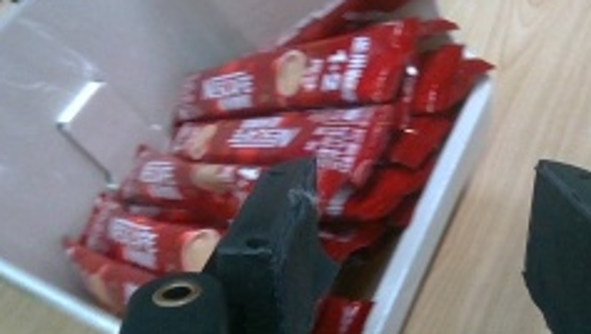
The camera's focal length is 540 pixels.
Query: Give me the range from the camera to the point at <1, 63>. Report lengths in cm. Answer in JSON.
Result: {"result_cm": 20.9}
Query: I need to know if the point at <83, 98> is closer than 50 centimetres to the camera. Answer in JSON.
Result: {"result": true}
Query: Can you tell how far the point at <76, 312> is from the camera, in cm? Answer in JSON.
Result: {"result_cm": 10.4}
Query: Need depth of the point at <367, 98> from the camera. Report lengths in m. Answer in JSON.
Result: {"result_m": 0.158}
